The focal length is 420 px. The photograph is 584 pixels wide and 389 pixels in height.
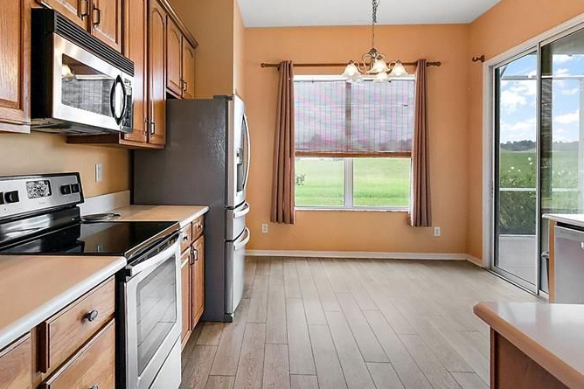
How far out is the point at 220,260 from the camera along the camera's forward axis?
320 centimetres

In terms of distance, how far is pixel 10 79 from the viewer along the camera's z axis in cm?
127

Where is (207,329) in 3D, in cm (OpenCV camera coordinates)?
(-62, 97, 309)

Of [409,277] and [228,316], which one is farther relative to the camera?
[409,277]

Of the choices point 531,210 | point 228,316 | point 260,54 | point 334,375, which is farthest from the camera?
point 260,54

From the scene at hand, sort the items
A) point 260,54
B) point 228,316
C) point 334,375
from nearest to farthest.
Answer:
point 334,375, point 228,316, point 260,54

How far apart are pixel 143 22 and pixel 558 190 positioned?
11.8 feet

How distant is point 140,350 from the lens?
161 cm

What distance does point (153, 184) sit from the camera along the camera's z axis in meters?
3.16

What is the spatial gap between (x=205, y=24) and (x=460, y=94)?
3172 millimetres

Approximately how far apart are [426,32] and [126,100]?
4237 millimetres

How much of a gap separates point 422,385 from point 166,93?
250 centimetres

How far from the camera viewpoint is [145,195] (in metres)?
3.18

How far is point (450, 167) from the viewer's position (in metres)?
5.32

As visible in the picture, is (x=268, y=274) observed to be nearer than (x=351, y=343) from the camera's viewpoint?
No

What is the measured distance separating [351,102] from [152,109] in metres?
3.10

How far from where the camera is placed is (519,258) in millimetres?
4444

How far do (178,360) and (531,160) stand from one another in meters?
3.69

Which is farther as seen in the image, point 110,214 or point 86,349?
point 110,214

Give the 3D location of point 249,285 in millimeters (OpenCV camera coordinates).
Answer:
(-423, 870, 4140)

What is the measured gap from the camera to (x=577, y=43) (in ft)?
11.7

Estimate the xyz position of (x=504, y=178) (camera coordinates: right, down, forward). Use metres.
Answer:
(2.21, -0.18, 4.70)

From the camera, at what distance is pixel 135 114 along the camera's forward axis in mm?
2371
